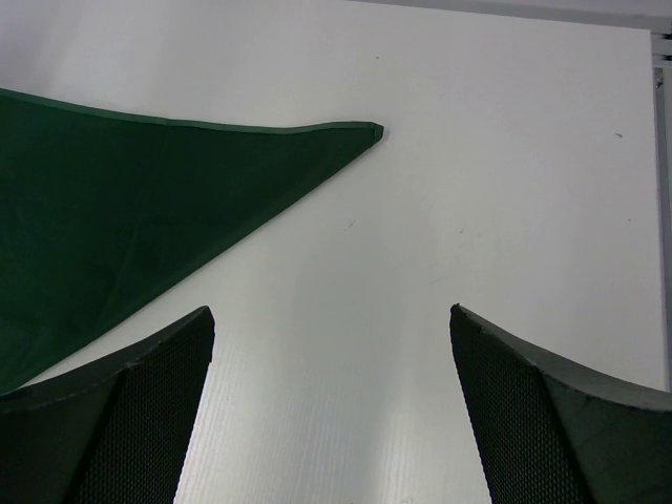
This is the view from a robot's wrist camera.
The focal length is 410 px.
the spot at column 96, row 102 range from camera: 17.7 inches.
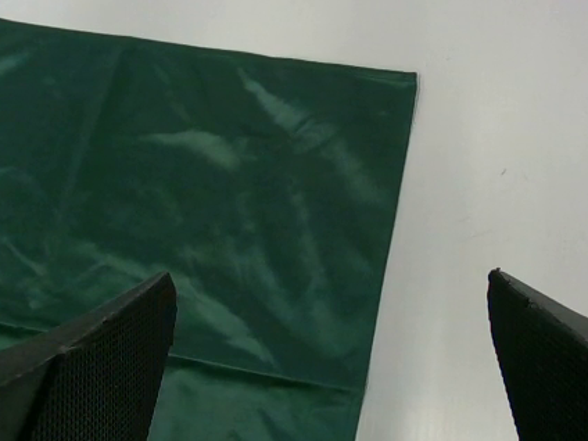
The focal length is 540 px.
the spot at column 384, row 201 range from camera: 14.9 inches.
